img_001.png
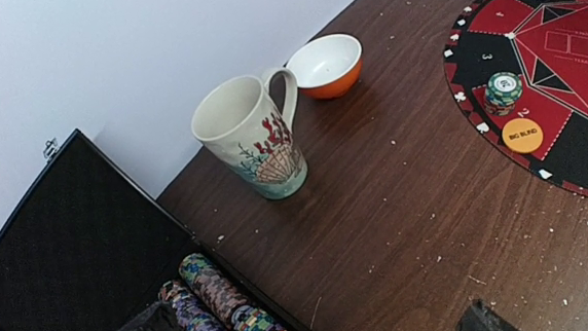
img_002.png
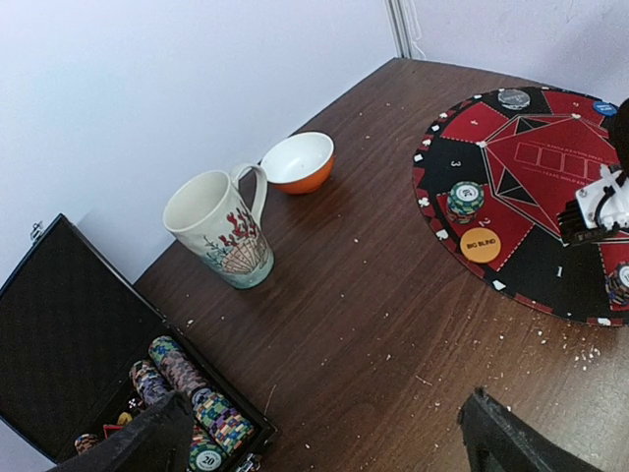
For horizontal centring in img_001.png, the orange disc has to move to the left.
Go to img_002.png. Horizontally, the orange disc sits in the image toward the right.
